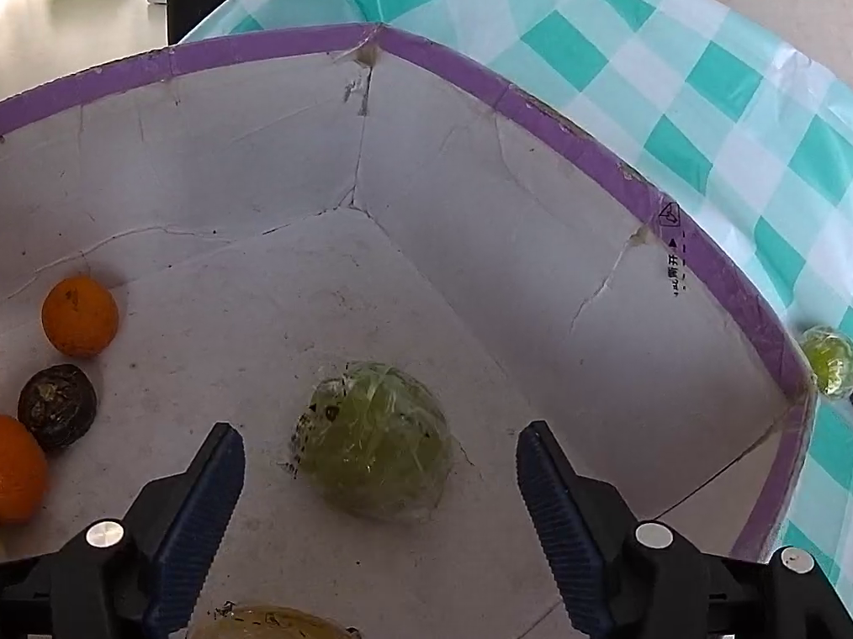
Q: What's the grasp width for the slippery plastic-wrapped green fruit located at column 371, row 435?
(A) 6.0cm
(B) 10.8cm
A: A
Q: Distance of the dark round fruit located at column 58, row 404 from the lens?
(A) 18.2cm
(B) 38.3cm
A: A
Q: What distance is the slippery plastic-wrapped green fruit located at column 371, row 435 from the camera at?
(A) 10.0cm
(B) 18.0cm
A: B
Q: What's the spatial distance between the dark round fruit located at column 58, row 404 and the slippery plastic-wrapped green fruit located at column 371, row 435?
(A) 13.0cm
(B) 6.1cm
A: A
